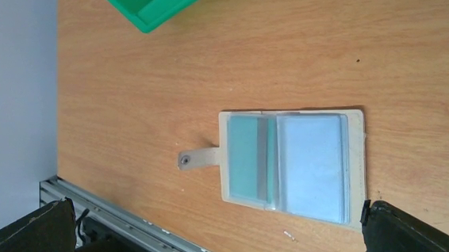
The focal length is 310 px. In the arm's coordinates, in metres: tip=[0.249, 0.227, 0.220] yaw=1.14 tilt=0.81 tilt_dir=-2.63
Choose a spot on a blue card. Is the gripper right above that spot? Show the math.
Blue card: at (311, 166)
Spot straight below the gripper: (384, 147)
Error right in the image ≈ -0.059 m
Error up in the image ≈ -0.022 m
Image right, in the arm's axes = (cos(yaw), sin(yaw)) = (cos(1.14), sin(1.14)) = (0.418, 0.909)
Image up, in the arm's axes = (-sin(yaw), cos(yaw)) = (-0.909, 0.418)
Move = error right × image right + error up × image up = -0.059 × (0.418, 0.909) + (-0.022) × (-0.909, 0.418) = (-0.005, -0.063) m
Goal = tip + move = (0.249, 0.227) + (-0.005, -0.063) = (0.244, 0.164) m
Length of the move = √((-0.005)² + (-0.063)²) = 0.063 m
Lined up (within 0.02 m)? 0.063 ≥ 0.02, so no
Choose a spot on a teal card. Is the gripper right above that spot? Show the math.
Teal card: at (249, 158)
Spot straight below the gripper: (384, 147)
Error right in the image ≈ -0.129 m
Error up in the image ≈ -0.022 m
Image right, in the arm's axes = (cos(yaw), sin(yaw)) = (cos(1.14), sin(1.14)) = (0.418, 0.909)
Image up, in the arm's axes = (-sin(yaw), cos(yaw)) = (-0.909, 0.418)
Move = error right × image right + error up × image up = -0.129 × (0.418, 0.909) + (-0.022) × (-0.909, 0.418) = (-0.034, -0.126) m
Goal = tip + move = (0.249, 0.227) + (-0.034, -0.126) = (0.215, 0.101) m
Length of the move = √((-0.034)² + (-0.126)²) = 0.131 m
Lined up (within 0.02 m)? 0.131 ≥ 0.02, so no
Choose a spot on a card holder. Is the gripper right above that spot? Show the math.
Card holder: at (224, 158)
Spot straight below the gripper: (384, 147)
Error right in the image ≈ -0.165 m
Error up in the image ≈ -0.026 m
Image right, in the arm's axes = (cos(yaw), sin(yaw)) = (cos(1.14), sin(1.14)) = (0.418, 0.909)
Image up, in the arm's axes = (-sin(yaw), cos(yaw)) = (-0.909, 0.418)
Move = error right × image right + error up × image up = -0.165 × (0.418, 0.909) + (-0.026) × (-0.909, 0.418) = (-0.045, -0.161) m
Goal = tip + move = (0.249, 0.227) + (-0.045, -0.161) = (0.204, 0.066) m
Length of the move = √((-0.045)² + (-0.161)²) = 0.167 m
Lined up (within 0.02 m)? 0.167 ≥ 0.02, so no
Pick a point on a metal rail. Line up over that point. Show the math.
Metal rail: at (147, 237)
Spot straight below the gripper: (384, 147)
Error right in the image ≈ -0.322 m
Error up in the image ≈ -0.166 m
Image right, in the arm's axes = (cos(yaw), sin(yaw)) = (cos(1.14), sin(1.14)) = (0.418, 0.909)
Image up, in the arm's axes = (-sin(yaw), cos(yaw)) = (-0.909, 0.418)
Move = error right × image right + error up × image up = -0.322 × (0.418, 0.909) + (-0.166) × (-0.909, 0.418) = (0.016, -0.362) m
Goal = tip + move = (0.249, 0.227) + (0.016, -0.362) = (0.265, -0.135) m
Length of the move = √(0.016² + (-0.362)²) = 0.362 m
Lined up before the move (within 0.02 m)? 0.362 ≥ 0.02, so no
